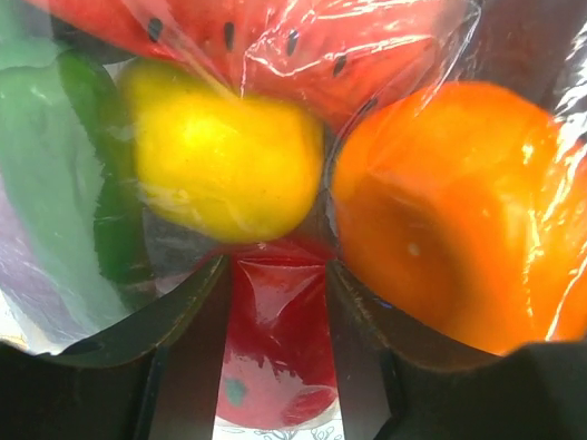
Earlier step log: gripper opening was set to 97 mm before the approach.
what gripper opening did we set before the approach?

97 mm

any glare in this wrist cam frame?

yes, shiny reflections on the plastic

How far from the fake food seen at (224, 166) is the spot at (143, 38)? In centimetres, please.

3.8 centimeters

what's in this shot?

Two dark gripper fingers are in front of clear plastic holding colorful food-shaped items in red, yellow, orange and green.

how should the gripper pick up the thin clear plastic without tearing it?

pinch gently, lift slowly

